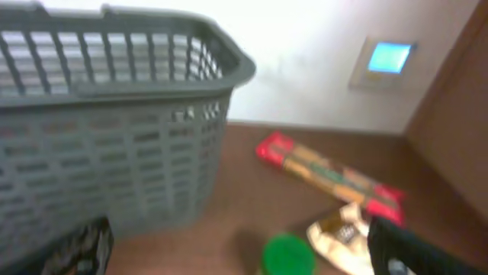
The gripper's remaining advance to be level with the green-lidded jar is 5.7 inches.
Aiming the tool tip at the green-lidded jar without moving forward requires 2.3 inches right and 7.7 inches down.
